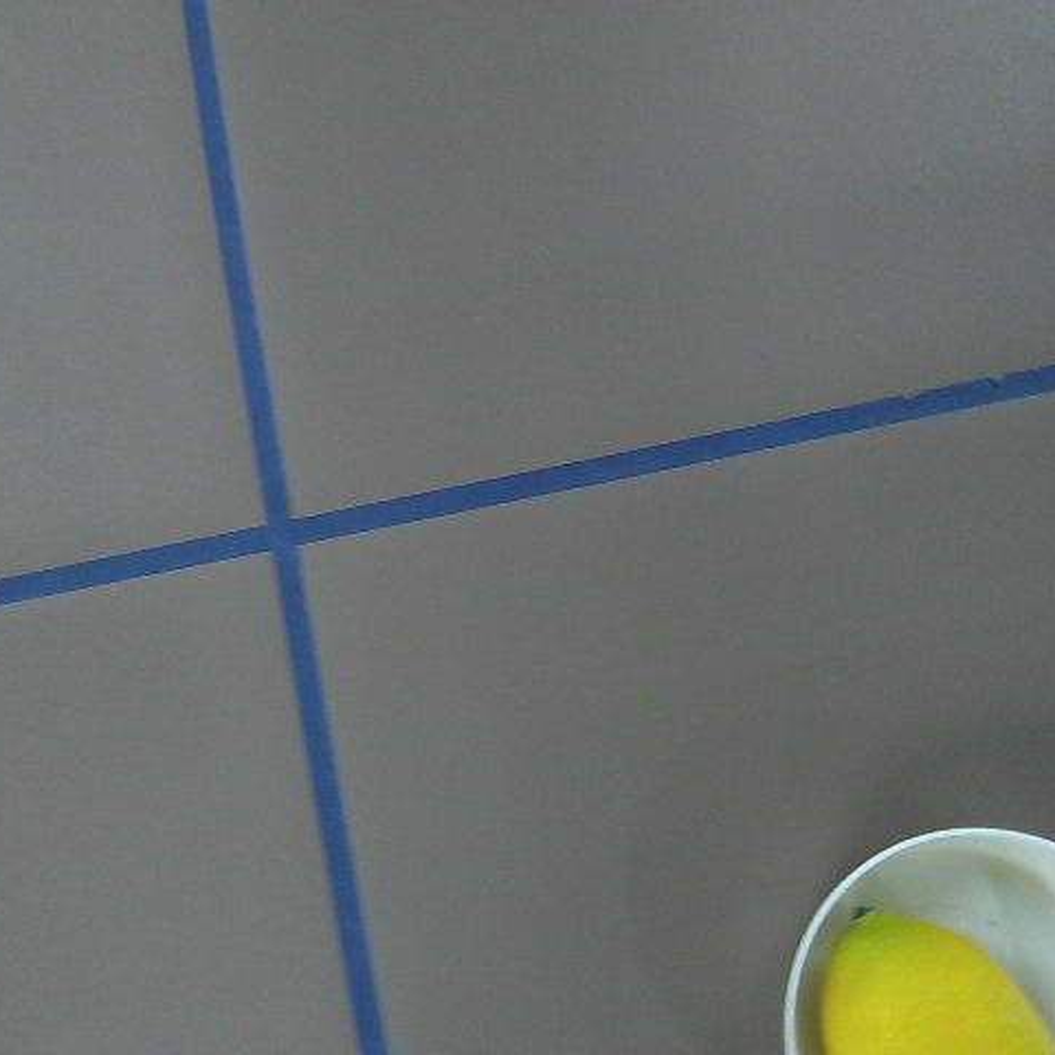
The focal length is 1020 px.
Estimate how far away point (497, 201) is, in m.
0.39
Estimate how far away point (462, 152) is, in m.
0.40
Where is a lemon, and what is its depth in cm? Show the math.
Location: (915, 987)
Edge pixels: (825, 982), (1012, 982)
Apparent size = 1012 - 825 = 187 px
Actual size ≈ 5.5 cm
Depth = focal length * actual size / apparent size = 1020 * 5.5 / 187 = 30.0 cm
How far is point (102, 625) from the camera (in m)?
0.38
